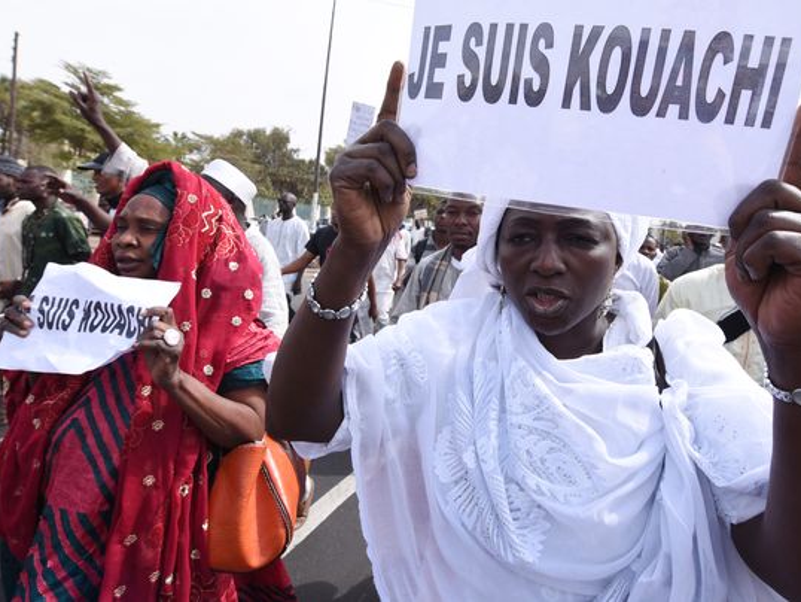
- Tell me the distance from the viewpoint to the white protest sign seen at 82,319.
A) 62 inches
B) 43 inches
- B
